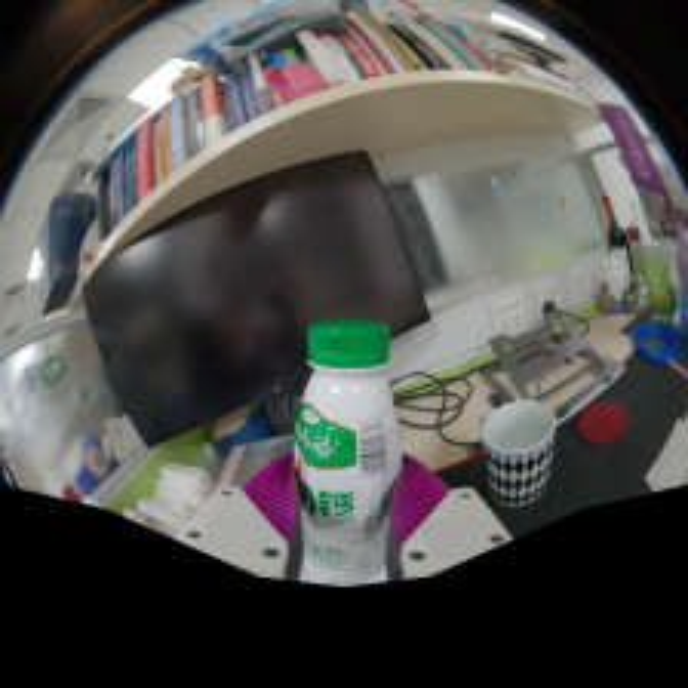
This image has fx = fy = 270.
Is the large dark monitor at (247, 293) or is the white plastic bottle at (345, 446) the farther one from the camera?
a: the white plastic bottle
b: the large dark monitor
b: the large dark monitor
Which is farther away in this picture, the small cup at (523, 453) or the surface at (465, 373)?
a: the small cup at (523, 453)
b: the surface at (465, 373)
b: the surface at (465, 373)
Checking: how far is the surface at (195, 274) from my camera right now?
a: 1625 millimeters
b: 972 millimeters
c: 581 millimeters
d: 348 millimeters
d: 348 millimeters
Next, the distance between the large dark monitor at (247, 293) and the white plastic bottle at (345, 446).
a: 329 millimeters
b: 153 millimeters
a: 329 millimeters
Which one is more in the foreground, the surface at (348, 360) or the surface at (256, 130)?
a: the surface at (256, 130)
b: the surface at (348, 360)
b: the surface at (348, 360)
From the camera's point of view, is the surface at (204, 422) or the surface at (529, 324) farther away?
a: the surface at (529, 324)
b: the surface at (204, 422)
a: the surface at (529, 324)
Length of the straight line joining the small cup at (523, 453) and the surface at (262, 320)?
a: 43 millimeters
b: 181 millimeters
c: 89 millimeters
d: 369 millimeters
d: 369 millimeters
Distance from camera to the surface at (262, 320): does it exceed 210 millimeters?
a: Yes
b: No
a: Yes
